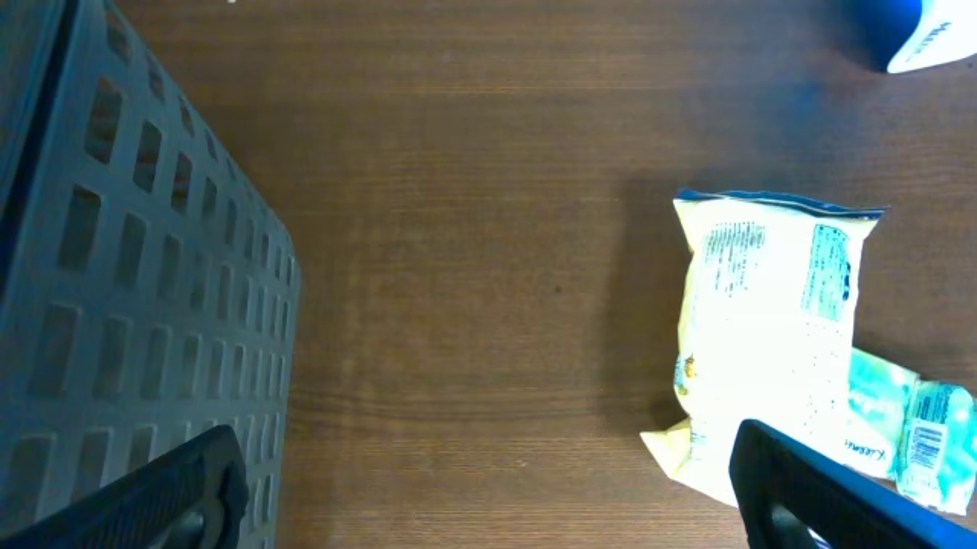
The straight-line distance between the gripper tips and the grey perforated basket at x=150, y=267 is 157 millimetres.
